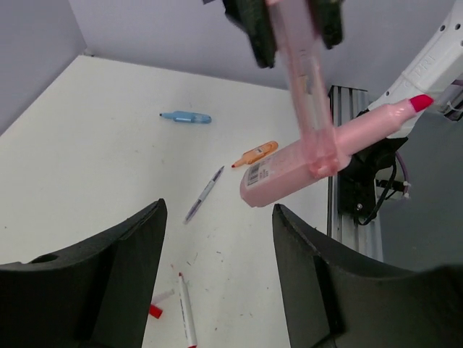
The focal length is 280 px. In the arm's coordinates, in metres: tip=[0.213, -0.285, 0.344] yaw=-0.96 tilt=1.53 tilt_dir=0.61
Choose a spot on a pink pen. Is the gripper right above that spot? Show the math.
Pink pen: pixel (283, 173)
Where the gripper would land: (219, 323)
Gap right in the picture ≈ 0.027 m
Gap up in the picture ≈ -0.004 m
Picture right, in the arm's axes = (cos(yaw), sin(yaw)) = (cos(-0.96), sin(-0.96)) = (0.574, -0.819)
Picture up, in the arm's axes = (-sin(yaw), cos(yaw)) = (0.819, 0.574)
Move = gap right × picture right + gap up × picture up = 0.027 × (0.574, -0.819) + (-0.004) × (0.819, 0.574) = (0.012, -0.024) m
New position = tip + move = (0.213, -0.285) + (0.012, -0.024) = (0.225, -0.309) m
Distance to move = √(0.012² + (-0.024)²) = 0.027 m
Lined up (within 0.02 m)? 0.027 ≥ 0.02, so no
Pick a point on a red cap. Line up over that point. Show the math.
Red cap: pixel (158, 312)
Where the gripper would land: (219, 323)
Gap right in the picture ≈ -0.090 m
Gap up in the picture ≈ 0.012 m
Picture right, in the arm's axes = (cos(yaw), sin(yaw)) = (cos(-0.96), sin(-0.96)) = (0.574, -0.819)
Picture up, in the arm's axes = (-sin(yaw), cos(yaw)) = (0.819, 0.574)
Move = gap right × picture right + gap up × picture up = -0.090 × (0.574, -0.819) + 0.012 × (0.819, 0.574) = (-0.042, 0.081) m
New position = tip + move = (0.213, -0.285) + (-0.042, 0.081) = (0.171, -0.204) m
Distance to move = √((-0.042)² + 0.081²) = 0.091 m
Lined up before the move (within 0.02 m)? 0.091 ≥ 0.02, so no
